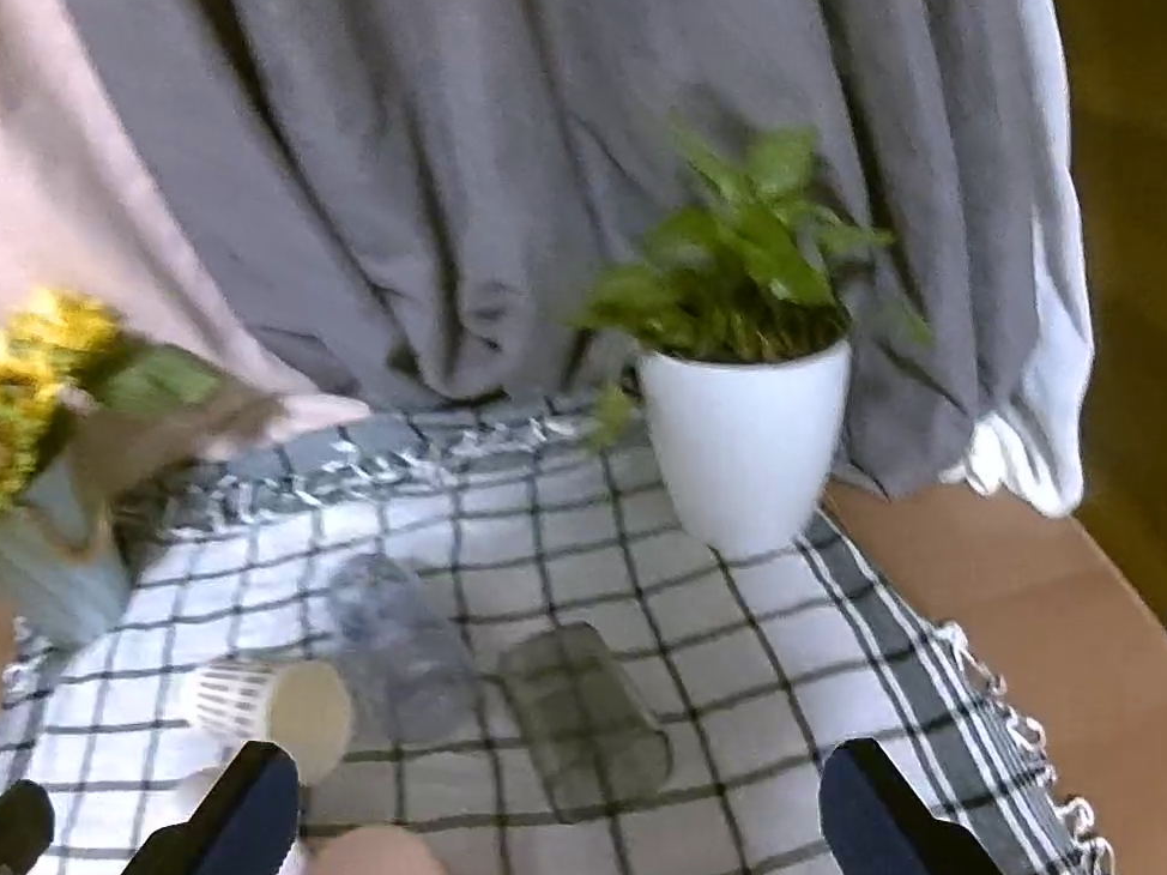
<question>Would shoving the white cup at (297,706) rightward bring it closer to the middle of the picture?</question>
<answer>Yes.</answer>
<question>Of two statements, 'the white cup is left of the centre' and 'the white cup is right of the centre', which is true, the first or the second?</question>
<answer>The first.</answer>
